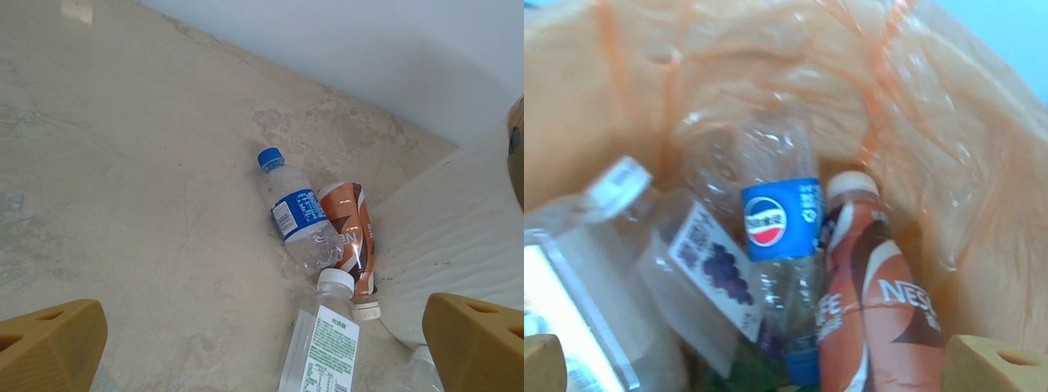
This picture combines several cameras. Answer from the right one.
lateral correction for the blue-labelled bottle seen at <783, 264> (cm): right: 1.5
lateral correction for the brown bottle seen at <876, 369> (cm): right: 5.0
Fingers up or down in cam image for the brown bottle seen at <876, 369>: down
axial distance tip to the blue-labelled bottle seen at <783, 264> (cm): 13.2
